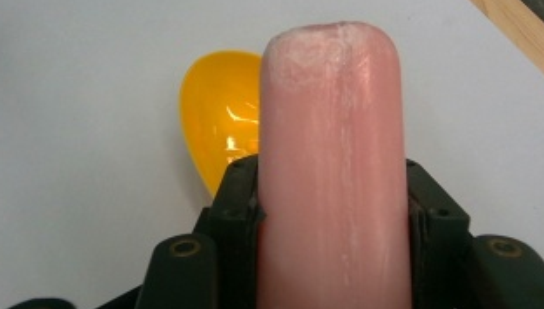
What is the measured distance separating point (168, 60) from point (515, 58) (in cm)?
25.3

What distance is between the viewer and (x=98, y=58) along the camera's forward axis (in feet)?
0.87

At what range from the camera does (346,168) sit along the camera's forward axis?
7.3 centimetres

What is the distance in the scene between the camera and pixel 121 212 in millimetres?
227

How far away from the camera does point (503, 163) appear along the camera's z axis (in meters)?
0.24

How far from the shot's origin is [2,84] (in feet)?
0.84

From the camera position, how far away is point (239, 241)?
7.4 centimetres

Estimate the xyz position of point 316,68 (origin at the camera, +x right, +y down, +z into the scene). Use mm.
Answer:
(9, -17, 75)

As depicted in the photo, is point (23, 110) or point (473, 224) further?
point (23, 110)

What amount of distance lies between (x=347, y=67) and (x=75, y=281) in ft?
0.67

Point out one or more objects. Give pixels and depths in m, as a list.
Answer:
- sausage [330,191]: 0.073 m

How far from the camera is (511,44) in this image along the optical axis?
279mm

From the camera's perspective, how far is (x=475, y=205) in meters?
0.23

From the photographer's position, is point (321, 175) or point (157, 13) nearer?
point (321, 175)

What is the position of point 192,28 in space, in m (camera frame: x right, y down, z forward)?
(-0.056, -0.090, 0.275)

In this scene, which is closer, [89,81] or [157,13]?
[89,81]

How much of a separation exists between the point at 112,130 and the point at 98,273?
88 millimetres
